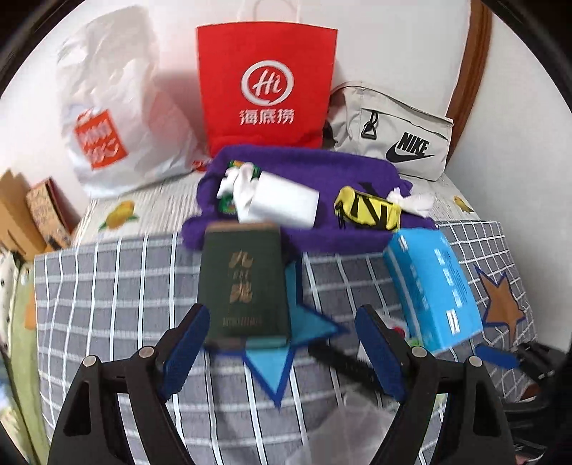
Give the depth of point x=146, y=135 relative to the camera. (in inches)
9.7 inches.
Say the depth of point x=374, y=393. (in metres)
0.178 metres.
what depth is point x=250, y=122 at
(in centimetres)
34.6 centimetres.
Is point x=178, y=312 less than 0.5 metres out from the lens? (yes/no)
Yes.
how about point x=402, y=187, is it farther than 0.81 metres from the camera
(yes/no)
No.
